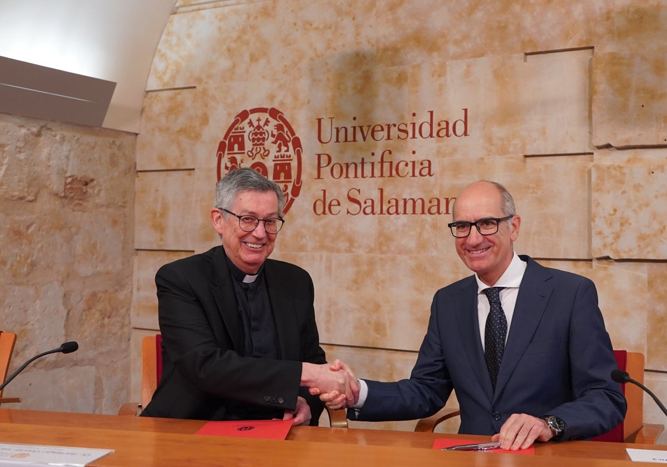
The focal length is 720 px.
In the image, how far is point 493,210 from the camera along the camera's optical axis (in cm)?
259

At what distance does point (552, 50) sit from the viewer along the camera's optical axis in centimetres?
391

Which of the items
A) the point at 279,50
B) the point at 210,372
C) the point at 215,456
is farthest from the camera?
the point at 279,50

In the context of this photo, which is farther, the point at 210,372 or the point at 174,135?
the point at 174,135

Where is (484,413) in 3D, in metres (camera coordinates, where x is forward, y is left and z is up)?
(2.57, -0.54, -0.64)

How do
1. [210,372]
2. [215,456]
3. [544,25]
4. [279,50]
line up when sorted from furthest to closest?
[279,50]
[544,25]
[210,372]
[215,456]

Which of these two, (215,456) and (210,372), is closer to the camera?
(215,456)

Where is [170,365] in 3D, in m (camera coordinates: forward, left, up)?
(2.73, 0.62, -0.50)

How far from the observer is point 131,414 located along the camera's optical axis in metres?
3.09

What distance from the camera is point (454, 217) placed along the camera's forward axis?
267cm

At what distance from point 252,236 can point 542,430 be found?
1282 millimetres

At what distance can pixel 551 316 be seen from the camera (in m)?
2.54

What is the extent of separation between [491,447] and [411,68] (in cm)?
280

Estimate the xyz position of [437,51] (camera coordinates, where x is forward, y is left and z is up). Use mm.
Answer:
(4219, -609, 1066)

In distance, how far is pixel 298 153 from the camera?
15.2 feet

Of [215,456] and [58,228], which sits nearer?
[215,456]

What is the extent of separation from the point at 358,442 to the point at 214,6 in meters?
3.69

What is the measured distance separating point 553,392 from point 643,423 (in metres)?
1.08

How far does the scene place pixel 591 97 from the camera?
3.82m

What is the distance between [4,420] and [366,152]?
2.72 metres

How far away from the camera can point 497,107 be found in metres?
4.05

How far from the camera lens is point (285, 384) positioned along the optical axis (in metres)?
2.44

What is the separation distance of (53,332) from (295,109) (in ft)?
6.84
